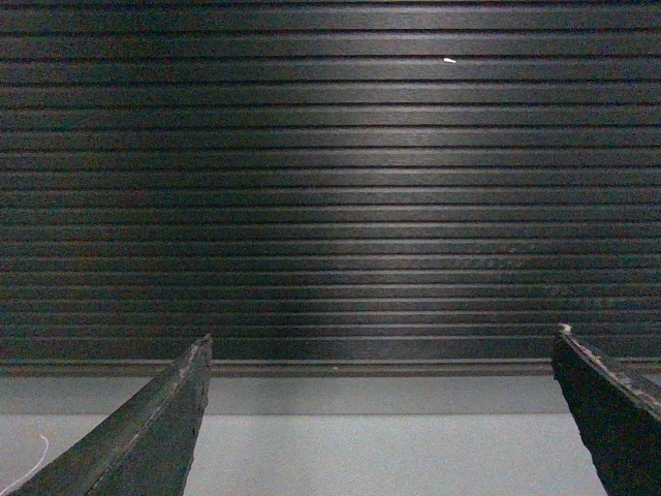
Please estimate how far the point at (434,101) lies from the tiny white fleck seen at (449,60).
Approx. 1.6 inches.
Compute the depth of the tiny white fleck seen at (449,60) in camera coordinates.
Approx. 16.0 inches.
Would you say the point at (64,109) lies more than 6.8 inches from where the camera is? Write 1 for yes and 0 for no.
1
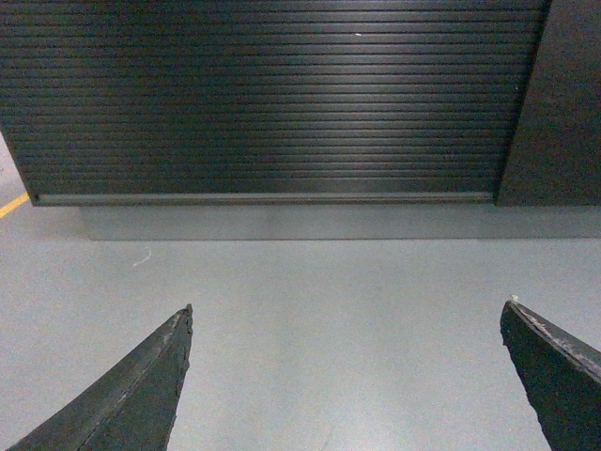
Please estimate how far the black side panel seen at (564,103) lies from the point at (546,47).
Approx. 5.6 inches.
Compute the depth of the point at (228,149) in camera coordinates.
Approx. 38.5 inches.
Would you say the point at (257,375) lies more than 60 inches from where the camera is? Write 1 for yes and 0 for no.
0
